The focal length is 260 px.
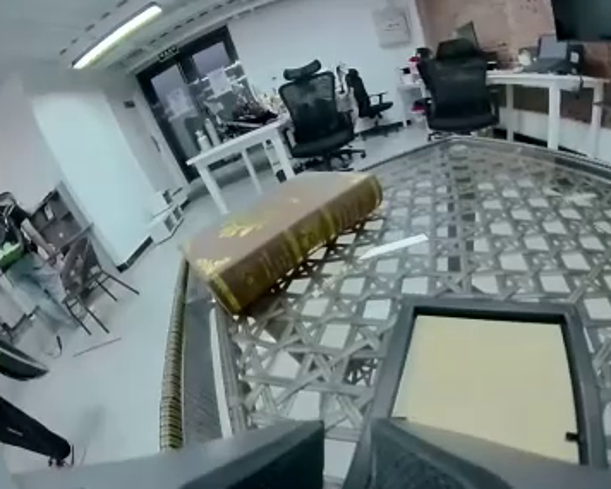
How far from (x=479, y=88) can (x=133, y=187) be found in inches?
165.79

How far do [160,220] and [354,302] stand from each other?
360.8 centimetres

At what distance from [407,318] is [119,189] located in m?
4.079

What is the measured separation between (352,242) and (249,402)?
0.201 m

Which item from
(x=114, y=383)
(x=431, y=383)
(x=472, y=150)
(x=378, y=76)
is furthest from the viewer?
(x=378, y=76)

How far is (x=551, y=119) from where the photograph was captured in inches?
49.42

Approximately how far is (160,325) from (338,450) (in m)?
1.847

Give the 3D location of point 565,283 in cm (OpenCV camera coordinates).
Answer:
(20.0, 2.2, 14.0)

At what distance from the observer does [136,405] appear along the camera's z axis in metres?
1.081

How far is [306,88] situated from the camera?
2.289 metres

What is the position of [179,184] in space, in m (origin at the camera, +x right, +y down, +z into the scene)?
(-2.296, -1.133, 4.663)

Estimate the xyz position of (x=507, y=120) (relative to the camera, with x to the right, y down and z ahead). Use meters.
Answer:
(2.219, -1.538, 2.385)

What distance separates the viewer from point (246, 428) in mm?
145

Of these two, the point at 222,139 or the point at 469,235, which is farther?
the point at 222,139

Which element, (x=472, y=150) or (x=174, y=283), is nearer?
(x=472, y=150)

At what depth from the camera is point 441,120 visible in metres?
1.777

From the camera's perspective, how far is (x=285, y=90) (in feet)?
7.605

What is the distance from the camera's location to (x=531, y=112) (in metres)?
2.013

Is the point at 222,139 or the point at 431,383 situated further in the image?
the point at 222,139

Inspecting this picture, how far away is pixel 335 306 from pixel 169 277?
2.393 metres

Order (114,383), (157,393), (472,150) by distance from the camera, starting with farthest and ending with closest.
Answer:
(114,383) → (157,393) → (472,150)

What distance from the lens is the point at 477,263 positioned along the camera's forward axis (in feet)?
0.644

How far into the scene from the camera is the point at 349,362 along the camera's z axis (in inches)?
6.35
